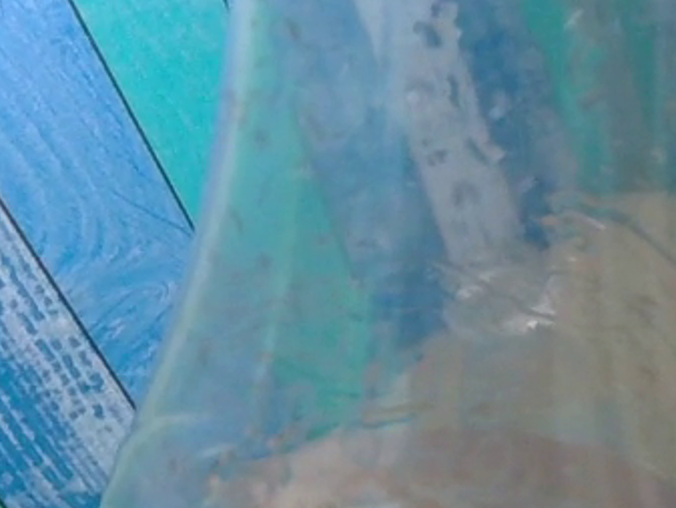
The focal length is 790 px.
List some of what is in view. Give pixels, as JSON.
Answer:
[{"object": "clear bottle", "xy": [464, 502]}]

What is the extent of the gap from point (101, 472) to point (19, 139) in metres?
0.21

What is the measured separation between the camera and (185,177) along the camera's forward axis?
54.8cm

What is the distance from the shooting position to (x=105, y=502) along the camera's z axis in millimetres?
524

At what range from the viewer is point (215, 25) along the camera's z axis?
0.56 meters

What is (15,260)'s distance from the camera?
1.623ft

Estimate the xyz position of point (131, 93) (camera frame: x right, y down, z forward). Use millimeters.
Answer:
(-128, -100, 526)

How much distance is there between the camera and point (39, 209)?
50.0cm

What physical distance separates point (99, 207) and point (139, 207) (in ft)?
0.08

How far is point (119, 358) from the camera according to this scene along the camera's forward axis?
52.9 centimetres

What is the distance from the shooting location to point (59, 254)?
0.51 m

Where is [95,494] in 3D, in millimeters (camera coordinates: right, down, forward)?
(-157, 157, 523)

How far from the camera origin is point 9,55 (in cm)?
48.9

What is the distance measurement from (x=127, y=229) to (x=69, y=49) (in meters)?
0.11
